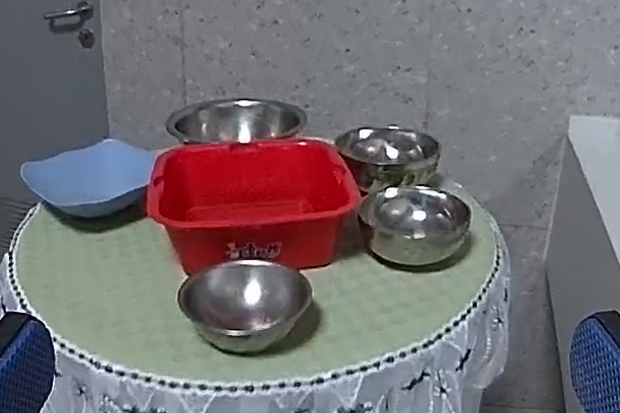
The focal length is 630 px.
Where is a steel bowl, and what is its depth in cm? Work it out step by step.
Location: (245, 309)
Endpoints: (179, 307), (309, 307)
Span in pixels = 309 - 179 = 130 px
Actual span ≈ 11.0 cm
Depth = focal length * actual span / span in pixels = 630 * 11.0 / 130 = 53.3 cm
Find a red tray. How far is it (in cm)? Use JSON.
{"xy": [279, 198], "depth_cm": 78.5}
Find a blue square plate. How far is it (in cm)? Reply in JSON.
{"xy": [93, 180], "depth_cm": 79.2}
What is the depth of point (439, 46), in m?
1.336
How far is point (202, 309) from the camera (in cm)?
51.5
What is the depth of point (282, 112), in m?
0.906
